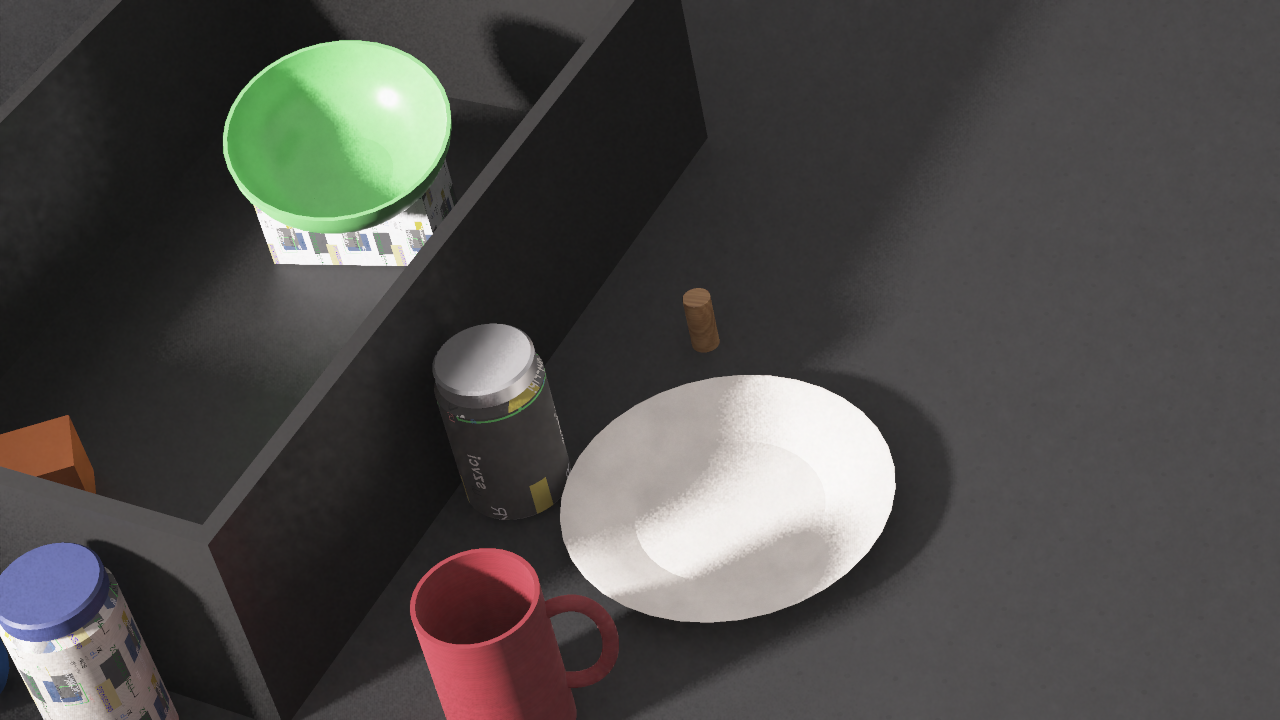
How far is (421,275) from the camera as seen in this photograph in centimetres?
163.2

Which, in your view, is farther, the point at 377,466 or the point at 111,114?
the point at 111,114

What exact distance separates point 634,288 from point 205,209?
37.0 cm

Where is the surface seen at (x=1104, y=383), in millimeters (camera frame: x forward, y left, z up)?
(1696, -306, -15)

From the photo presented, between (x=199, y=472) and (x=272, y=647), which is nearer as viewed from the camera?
(x=272, y=647)

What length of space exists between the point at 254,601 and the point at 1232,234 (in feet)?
2.365

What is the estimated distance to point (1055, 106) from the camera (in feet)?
6.279

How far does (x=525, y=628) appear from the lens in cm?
147.8

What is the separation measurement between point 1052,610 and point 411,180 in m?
0.571

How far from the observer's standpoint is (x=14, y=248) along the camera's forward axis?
1.872m

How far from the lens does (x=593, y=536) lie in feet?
5.430

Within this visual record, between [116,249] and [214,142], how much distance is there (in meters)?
0.135

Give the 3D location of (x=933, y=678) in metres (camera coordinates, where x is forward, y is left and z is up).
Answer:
(1.542, -0.176, -0.191)

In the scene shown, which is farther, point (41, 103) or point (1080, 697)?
point (41, 103)

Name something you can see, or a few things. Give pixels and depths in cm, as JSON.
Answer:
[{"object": "plate", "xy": [727, 498], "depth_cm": 167.3}, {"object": "mug", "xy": [508, 661], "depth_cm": 148.2}]

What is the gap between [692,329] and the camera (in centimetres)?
177.2

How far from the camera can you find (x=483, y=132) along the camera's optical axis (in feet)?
6.579

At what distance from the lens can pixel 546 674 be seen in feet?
4.963
